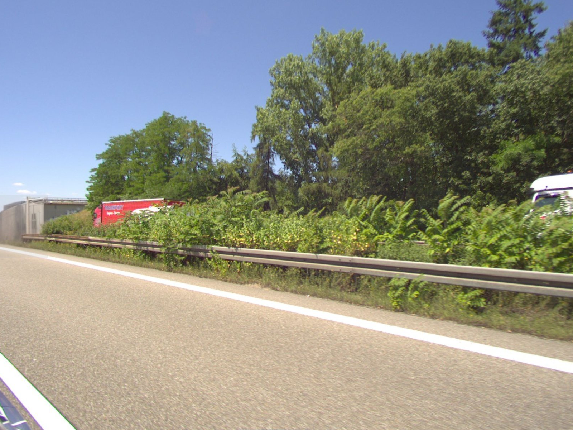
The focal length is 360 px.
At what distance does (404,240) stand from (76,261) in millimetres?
11471

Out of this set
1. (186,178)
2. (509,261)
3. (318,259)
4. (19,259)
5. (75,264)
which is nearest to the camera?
(509,261)

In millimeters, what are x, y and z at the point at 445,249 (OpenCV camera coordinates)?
(2799, 583, 6420)

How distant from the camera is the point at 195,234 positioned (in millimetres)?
9553

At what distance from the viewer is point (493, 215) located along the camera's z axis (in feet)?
22.7

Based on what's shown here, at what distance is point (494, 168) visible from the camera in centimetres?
2555

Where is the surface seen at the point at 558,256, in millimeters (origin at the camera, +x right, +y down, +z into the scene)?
(3766, 562, 5101)

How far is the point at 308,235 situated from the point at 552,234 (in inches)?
166

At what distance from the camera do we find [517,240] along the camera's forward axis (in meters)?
5.72

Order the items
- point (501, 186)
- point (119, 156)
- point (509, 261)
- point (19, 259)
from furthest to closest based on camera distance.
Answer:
1. point (119, 156)
2. point (501, 186)
3. point (19, 259)
4. point (509, 261)

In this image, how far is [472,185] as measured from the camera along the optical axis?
28585 mm

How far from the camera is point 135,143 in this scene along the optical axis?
6480cm

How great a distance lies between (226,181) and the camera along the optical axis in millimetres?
59206

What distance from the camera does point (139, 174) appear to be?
2337 inches

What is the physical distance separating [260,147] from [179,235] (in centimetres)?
4567

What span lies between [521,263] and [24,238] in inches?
953

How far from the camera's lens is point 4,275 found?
9.37 meters

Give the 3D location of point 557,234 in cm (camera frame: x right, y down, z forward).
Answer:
(401, 29, 544)

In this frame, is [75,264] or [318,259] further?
[75,264]

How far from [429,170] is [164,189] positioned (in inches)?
1552

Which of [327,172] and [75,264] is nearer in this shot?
[75,264]

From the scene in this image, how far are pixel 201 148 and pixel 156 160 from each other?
563 inches

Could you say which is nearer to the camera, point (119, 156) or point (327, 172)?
point (327, 172)
